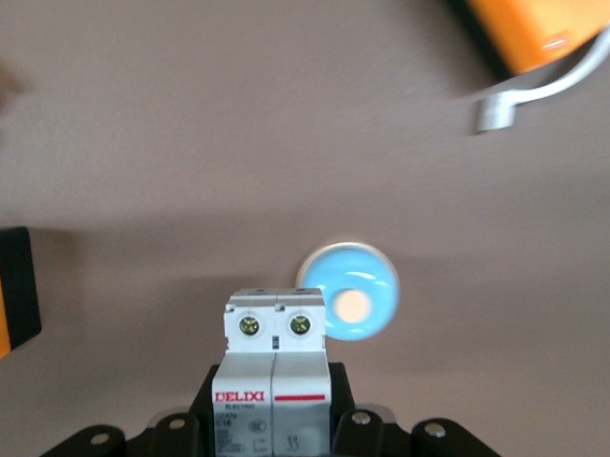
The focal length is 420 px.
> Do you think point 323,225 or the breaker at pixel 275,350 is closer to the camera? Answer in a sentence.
Pretty sure it's the breaker at pixel 275,350.
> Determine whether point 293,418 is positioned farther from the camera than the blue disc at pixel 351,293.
no
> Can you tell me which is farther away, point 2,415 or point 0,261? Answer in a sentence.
The more distant is point 2,415.
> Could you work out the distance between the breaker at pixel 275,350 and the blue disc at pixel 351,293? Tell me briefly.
Somewhere around 3.8in.
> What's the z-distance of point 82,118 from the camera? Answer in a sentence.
Its depth is about 10.4in.
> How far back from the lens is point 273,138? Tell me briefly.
Roughly 10.4in from the viewpoint.
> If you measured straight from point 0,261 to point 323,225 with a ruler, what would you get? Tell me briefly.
7.8in or so.
